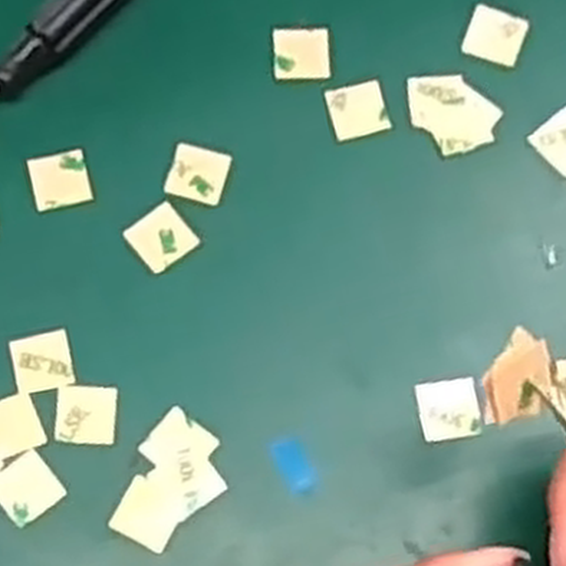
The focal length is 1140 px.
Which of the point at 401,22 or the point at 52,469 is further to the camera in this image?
the point at 401,22

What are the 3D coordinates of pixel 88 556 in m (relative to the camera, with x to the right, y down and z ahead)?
(-0.049, 0.069, 0.282)

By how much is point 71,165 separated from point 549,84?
13.6 cm

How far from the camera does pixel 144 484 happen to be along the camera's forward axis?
28.9 cm

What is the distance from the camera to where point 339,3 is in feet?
1.113

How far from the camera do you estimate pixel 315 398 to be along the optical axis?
0.301 meters

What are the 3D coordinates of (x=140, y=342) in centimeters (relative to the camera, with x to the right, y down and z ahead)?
(-3.8, 1.6, 30.3)

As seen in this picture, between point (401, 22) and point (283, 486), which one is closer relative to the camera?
point (283, 486)

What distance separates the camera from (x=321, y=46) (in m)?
0.336

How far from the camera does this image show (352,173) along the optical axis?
323mm

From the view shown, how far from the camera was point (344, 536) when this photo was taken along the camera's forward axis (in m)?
0.289

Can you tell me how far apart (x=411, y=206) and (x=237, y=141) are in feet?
0.168

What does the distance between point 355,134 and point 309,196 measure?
0.90 inches

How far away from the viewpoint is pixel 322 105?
0.330 meters

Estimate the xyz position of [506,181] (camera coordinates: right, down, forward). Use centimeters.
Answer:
(6.1, -2.7, 32.6)

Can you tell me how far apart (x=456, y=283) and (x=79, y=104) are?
0.116 m

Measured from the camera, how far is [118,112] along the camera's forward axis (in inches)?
12.76

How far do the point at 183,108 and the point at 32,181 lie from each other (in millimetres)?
47

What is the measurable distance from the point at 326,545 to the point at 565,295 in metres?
0.093

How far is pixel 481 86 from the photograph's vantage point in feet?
1.098

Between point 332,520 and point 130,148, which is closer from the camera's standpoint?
point 332,520
